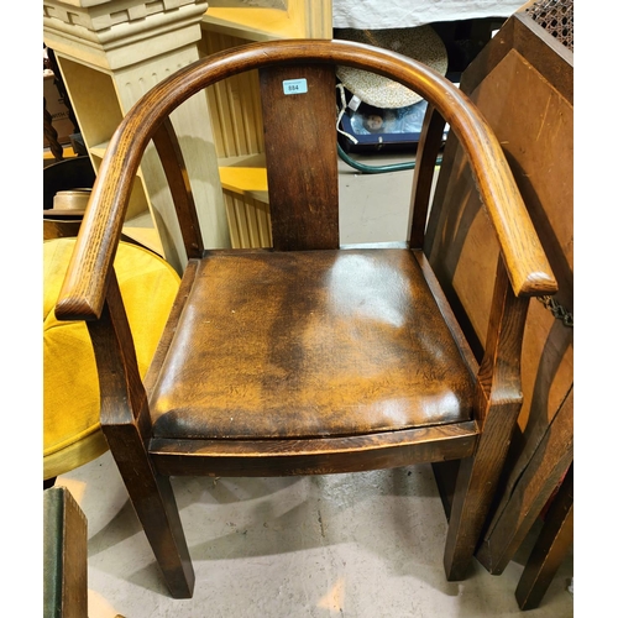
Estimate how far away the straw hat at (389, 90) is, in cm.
160.6
